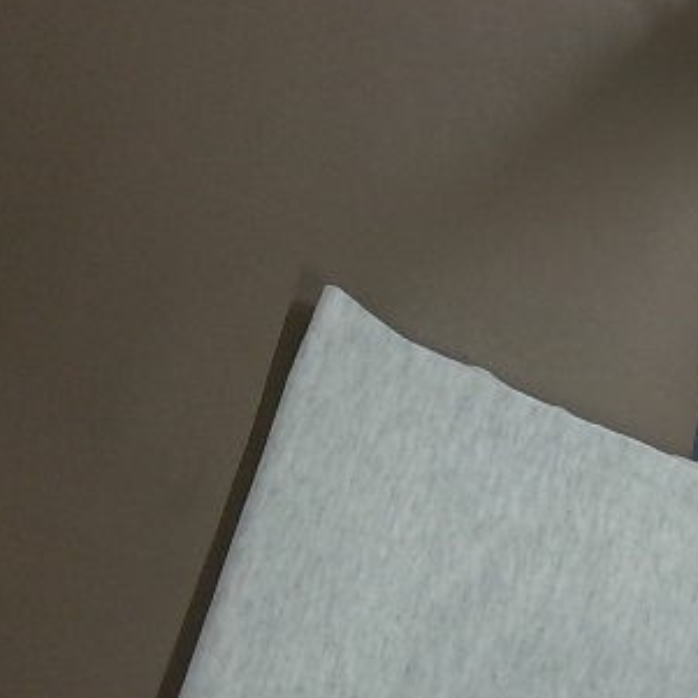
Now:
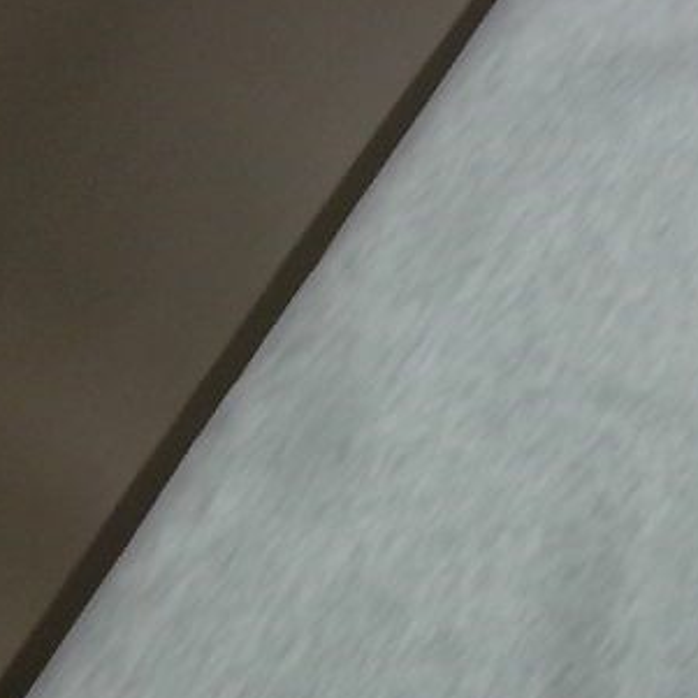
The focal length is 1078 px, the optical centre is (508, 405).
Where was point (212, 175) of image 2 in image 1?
out of view
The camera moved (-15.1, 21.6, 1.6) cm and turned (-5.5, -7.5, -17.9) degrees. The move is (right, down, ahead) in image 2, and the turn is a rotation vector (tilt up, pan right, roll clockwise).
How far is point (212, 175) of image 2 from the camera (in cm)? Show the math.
Same point in image 1: out of view, so can't triangulate
Depth ≈ 22.1 cm
